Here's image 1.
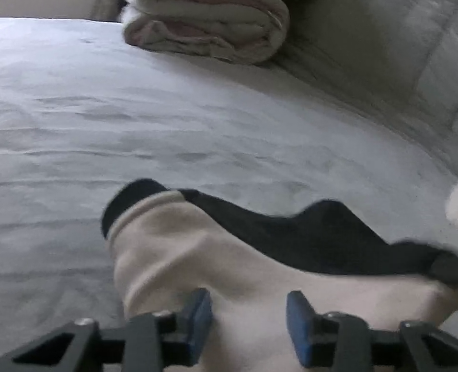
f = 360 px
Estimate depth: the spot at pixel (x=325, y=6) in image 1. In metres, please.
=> 1.071
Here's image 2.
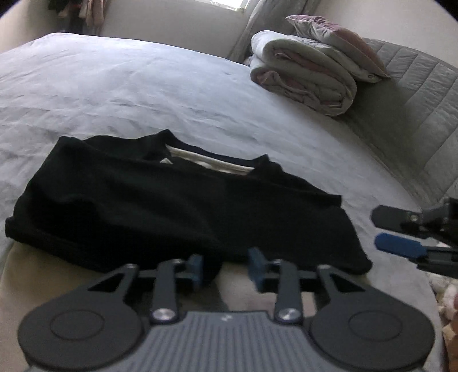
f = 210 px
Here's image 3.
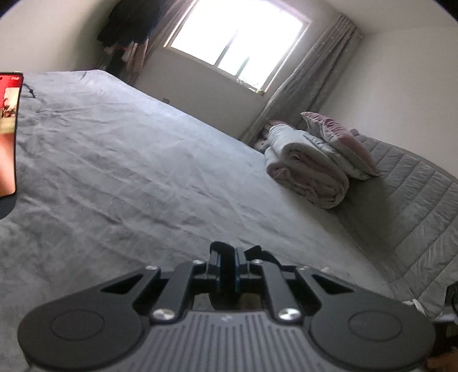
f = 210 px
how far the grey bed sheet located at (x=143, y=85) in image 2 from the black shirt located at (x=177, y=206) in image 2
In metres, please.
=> 0.377
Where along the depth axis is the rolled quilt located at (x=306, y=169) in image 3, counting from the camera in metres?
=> 1.110
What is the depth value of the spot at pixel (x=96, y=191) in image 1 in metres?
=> 0.305
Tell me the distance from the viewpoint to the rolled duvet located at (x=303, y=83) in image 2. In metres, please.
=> 0.808
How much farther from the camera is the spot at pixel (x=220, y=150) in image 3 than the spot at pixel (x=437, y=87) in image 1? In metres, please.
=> 0.286
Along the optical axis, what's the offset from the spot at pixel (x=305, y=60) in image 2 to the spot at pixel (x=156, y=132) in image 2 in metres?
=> -0.437
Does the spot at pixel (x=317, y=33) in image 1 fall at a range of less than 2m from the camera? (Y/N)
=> Y
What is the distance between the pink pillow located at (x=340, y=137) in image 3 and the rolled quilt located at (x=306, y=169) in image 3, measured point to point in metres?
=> 0.272
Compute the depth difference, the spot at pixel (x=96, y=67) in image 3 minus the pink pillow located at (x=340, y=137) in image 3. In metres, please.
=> 0.775
